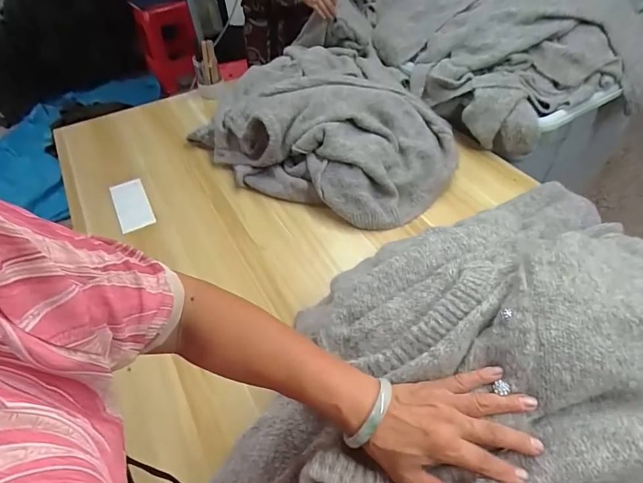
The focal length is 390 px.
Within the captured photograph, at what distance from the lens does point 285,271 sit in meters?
0.80

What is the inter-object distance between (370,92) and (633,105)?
702 mm

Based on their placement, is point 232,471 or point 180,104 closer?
point 232,471

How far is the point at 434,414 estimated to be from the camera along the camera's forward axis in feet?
1.13

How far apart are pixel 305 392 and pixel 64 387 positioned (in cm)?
19.1

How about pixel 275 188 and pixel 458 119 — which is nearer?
pixel 275 188

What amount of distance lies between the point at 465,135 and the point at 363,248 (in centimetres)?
48.2

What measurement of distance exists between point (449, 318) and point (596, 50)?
978mm

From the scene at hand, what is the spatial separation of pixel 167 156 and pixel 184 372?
621 mm

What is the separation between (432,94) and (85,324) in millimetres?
976

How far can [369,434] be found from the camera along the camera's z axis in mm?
342

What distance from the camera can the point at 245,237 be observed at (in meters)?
0.86

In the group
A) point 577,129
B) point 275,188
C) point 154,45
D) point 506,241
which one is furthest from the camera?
point 154,45

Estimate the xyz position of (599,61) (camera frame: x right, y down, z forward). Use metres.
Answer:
(0.703, -0.454, 0.967)

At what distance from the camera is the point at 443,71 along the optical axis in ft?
3.31

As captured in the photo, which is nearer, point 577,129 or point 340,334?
point 340,334

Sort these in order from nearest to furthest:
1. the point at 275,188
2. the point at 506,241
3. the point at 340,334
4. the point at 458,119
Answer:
the point at 340,334 → the point at 506,241 → the point at 275,188 → the point at 458,119

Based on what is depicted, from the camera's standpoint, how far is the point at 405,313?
43.0cm

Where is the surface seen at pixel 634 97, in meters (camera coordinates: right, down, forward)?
(0.813, -0.372, 0.987)

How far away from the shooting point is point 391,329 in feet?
1.40

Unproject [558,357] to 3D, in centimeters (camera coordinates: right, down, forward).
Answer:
(21.9, 10.7, 34.7)

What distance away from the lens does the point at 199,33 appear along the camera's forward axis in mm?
1089

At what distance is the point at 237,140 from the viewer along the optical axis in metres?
0.94
